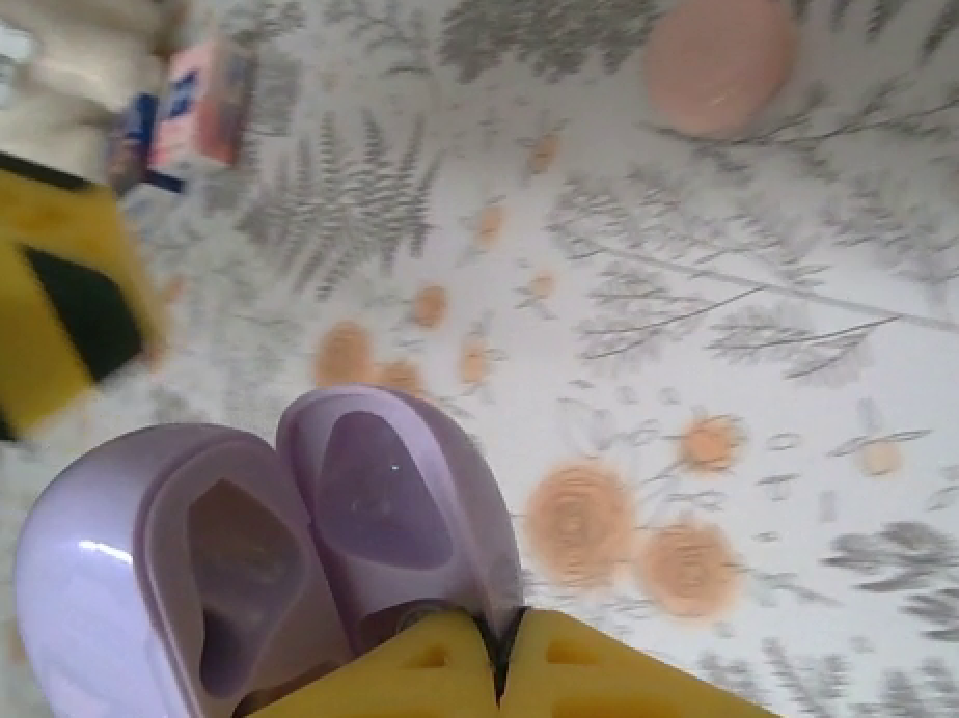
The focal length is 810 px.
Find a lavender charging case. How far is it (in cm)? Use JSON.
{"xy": [206, 567], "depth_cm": 7.9}
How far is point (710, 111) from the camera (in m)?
0.255
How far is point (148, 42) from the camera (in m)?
0.545
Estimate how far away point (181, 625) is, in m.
0.073
